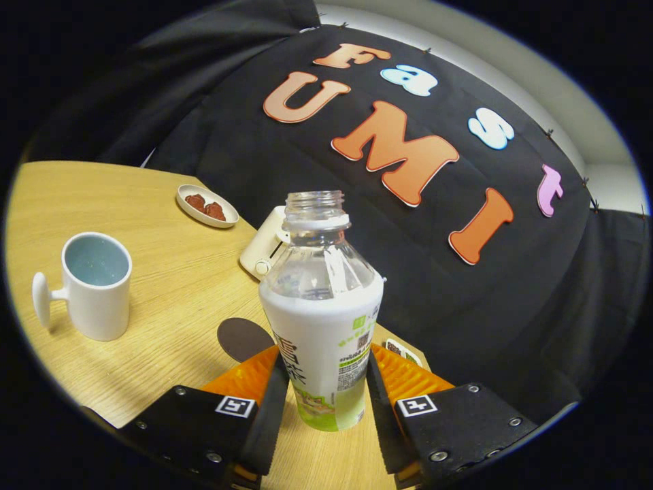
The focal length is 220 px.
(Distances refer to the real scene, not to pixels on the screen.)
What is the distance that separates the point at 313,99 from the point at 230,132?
0.349 metres

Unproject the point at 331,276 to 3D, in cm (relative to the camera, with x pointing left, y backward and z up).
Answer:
(-0.2, -8.4, -1.4)

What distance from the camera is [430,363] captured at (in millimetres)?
681

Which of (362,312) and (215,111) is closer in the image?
(362,312)

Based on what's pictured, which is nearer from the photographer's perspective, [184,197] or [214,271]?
[214,271]

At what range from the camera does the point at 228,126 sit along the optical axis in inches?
27.85

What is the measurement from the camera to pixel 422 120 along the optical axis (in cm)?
60.5

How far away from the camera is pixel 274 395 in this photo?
7.9 cm

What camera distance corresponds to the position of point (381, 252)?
0.664 m

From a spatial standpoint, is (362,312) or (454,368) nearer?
(362,312)

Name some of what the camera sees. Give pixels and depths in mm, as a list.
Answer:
- table (159, 327): 198 mm
- bench (173, 286): 273 mm

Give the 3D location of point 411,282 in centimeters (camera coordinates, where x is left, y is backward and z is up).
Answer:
(-26.9, -66.5, -13.3)

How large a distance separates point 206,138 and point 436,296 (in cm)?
111.1

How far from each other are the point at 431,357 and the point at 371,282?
848 millimetres

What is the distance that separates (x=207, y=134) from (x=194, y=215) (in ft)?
1.796

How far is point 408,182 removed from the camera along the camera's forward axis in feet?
2.052

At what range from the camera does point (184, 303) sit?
262mm

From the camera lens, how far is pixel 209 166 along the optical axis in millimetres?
737
